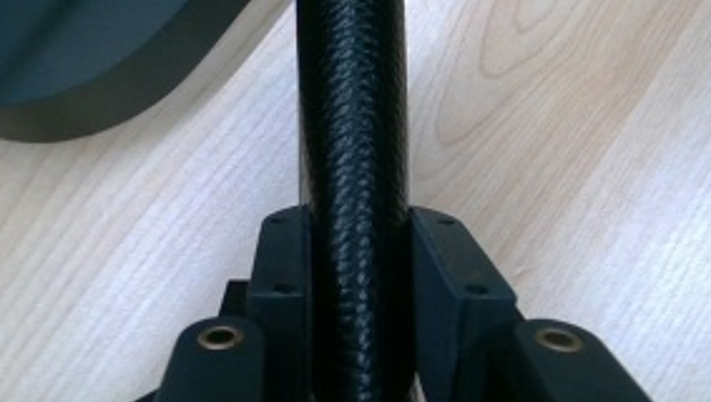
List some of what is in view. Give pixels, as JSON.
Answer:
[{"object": "black case", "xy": [350, 109]}]

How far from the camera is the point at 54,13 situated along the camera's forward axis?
0.713ft

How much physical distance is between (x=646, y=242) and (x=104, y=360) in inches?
7.14

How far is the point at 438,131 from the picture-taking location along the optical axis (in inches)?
7.65

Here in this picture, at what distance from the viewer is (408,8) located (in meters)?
0.21

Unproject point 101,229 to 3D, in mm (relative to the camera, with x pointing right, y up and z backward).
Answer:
(-92, -10, -190)

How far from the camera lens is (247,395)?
5.8 cm

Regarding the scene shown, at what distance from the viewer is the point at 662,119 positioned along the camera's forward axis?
191 millimetres

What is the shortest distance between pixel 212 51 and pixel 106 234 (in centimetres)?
8.0

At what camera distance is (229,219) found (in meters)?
0.19

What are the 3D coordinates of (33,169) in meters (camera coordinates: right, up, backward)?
(-0.123, 0.012, -0.198)

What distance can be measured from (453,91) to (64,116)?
0.452 feet

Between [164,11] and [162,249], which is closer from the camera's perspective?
[162,249]

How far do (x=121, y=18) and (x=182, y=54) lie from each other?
4.2cm

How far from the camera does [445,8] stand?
208mm

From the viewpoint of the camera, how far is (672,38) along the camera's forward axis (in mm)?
199
